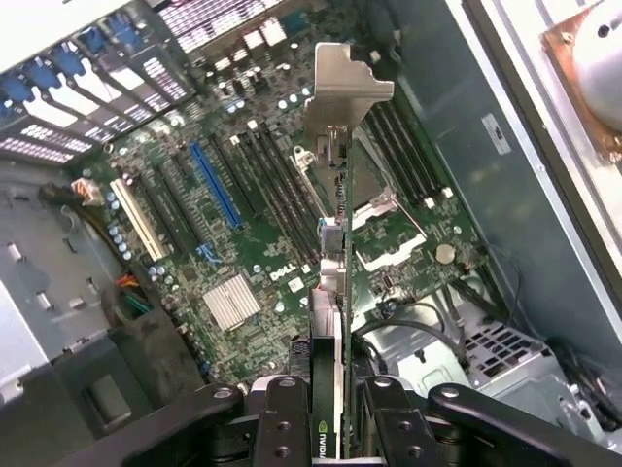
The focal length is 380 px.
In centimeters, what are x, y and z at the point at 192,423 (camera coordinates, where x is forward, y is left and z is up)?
(8.6, 2.7, -4.2)

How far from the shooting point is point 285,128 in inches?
14.82

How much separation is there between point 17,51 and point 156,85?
107 millimetres

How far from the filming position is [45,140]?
1.007ft

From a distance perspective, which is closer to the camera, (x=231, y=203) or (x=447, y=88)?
(x=447, y=88)

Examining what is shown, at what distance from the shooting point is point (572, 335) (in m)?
0.306

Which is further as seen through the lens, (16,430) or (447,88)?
(447,88)

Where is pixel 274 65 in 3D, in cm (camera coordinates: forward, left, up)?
(37.4, 3.5, 16.9)

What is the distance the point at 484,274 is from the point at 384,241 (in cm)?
11.4

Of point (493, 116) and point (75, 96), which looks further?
point (75, 96)

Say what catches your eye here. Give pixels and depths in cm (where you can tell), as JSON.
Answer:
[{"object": "gpu", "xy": [331, 292]}, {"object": "small silver heatsink", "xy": [230, 300], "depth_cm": 37.5}, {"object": "green motherboard", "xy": [243, 242], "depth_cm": 38.0}, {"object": "open computer case", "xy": [544, 224], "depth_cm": 25.8}]

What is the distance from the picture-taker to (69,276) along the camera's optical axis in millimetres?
299

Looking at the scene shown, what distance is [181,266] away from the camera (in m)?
0.380

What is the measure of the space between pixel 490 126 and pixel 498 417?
0.231 metres

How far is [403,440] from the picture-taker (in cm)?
7.8

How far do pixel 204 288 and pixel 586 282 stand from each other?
0.316 metres

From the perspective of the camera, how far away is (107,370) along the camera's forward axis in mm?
255

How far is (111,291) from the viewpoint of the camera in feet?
1.046
